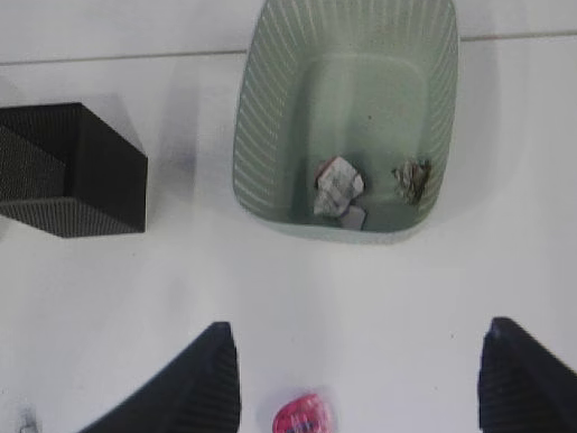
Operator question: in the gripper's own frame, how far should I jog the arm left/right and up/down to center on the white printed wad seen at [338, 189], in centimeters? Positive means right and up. [-0.8, -8.8]
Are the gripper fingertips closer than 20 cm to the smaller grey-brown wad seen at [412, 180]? no
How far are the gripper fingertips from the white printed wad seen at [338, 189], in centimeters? 32.8
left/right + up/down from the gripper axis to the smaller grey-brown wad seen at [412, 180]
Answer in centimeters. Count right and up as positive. [5.4, -8.7]
